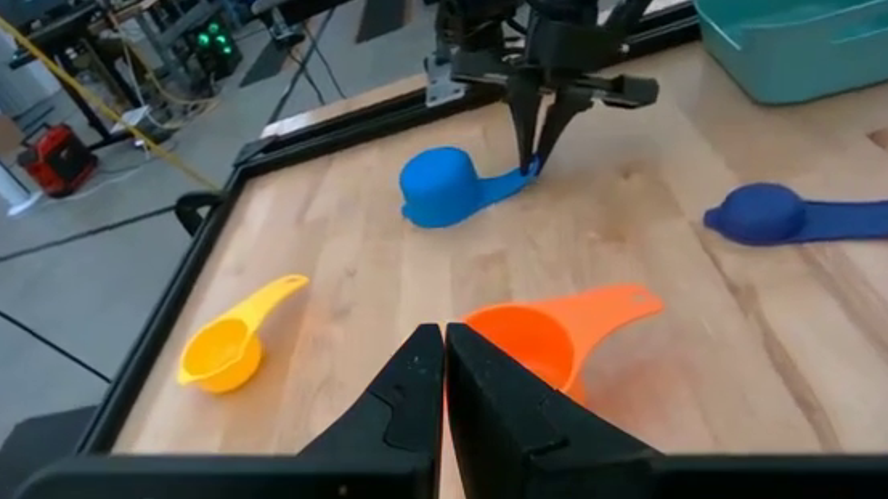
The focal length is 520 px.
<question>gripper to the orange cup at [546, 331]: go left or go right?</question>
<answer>right</answer>
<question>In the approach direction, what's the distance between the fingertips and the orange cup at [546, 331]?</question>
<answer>0.185 meters</answer>
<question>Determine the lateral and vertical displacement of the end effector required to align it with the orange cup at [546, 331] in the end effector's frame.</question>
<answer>right by 0.080 meters, down by 0.090 meters</answer>
